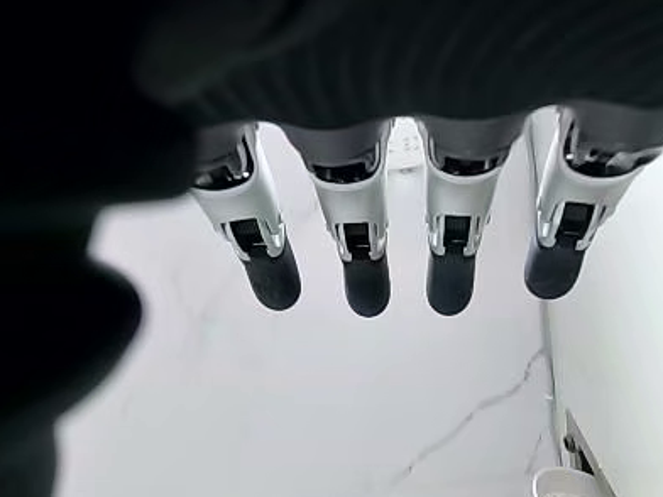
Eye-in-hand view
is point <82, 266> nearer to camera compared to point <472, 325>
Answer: yes
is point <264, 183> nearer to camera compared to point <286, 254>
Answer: yes
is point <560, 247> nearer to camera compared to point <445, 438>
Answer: yes
